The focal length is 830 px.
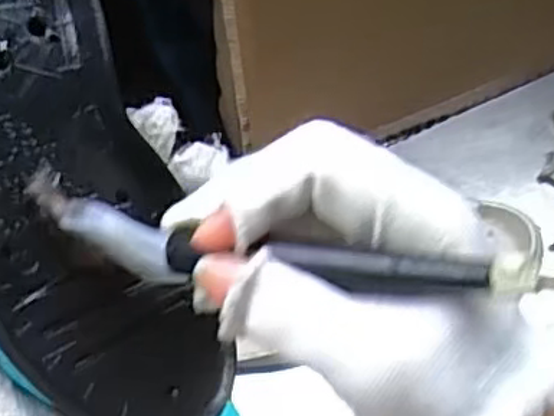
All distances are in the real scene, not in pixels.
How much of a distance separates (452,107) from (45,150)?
495mm

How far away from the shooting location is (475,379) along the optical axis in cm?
22.6

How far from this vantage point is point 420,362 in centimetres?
22.6

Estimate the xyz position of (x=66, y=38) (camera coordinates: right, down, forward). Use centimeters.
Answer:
(-7.2, -5.8, 28.5)

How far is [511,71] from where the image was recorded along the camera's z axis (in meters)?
0.722

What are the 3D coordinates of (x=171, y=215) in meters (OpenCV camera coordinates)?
(-0.034, 0.002, 0.271)

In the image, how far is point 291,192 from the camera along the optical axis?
0.241 meters

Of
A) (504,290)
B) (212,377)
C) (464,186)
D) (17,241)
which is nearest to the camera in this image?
(504,290)

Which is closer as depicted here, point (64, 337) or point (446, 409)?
point (446, 409)

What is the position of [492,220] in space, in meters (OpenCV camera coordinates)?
(0.166, 0.010, 0.645)

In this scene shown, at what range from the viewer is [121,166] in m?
0.296

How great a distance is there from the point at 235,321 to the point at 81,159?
9.2 cm

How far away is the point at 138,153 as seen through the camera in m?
0.297

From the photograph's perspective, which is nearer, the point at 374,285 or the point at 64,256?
the point at 374,285

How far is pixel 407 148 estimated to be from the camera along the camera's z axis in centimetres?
71.2

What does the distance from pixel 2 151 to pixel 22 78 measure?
26 mm

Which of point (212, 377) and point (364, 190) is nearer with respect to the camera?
point (364, 190)

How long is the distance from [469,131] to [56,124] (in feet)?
1.628

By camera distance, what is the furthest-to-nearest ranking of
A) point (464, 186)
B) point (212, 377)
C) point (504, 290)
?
point (464, 186), point (212, 377), point (504, 290)

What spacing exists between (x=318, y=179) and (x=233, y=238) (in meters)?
0.030

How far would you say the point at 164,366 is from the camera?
0.303 m

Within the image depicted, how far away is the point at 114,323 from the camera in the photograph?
0.299 m

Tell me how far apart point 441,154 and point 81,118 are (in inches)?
18.51
